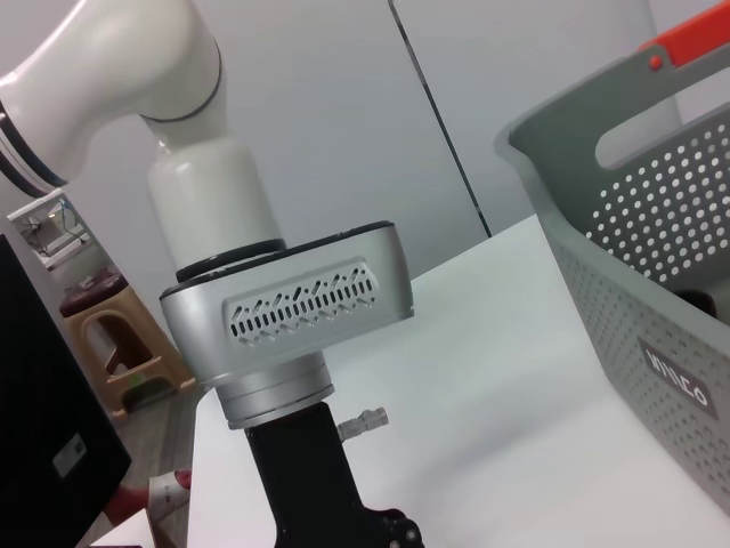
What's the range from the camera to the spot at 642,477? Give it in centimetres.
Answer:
41.2 cm
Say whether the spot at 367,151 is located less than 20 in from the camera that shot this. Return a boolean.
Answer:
False
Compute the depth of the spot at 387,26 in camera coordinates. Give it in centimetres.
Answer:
70.9 cm
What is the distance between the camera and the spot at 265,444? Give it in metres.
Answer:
0.357 m
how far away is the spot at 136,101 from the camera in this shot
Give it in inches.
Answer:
13.6 in
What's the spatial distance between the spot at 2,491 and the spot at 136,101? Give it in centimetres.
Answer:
59.1 cm
